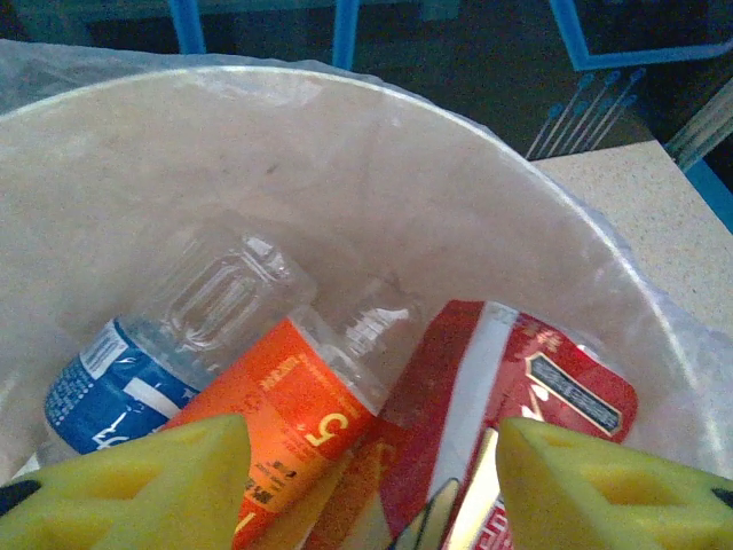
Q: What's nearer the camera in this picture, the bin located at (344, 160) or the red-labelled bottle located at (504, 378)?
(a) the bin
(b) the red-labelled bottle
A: b
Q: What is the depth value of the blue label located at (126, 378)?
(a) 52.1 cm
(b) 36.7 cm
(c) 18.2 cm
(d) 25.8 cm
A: c
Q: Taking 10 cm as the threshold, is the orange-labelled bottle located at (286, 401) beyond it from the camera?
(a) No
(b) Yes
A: b
